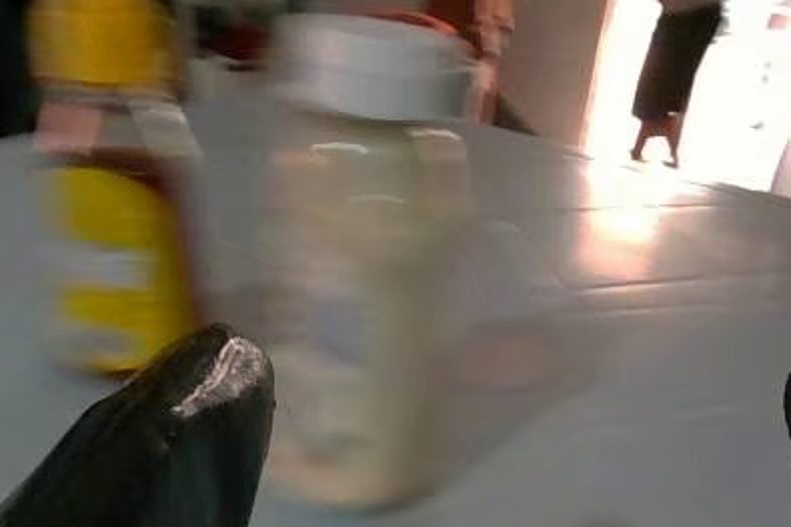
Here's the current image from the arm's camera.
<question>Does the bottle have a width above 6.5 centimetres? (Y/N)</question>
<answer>N.</answer>
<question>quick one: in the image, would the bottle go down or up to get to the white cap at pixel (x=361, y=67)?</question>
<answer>Up.</answer>
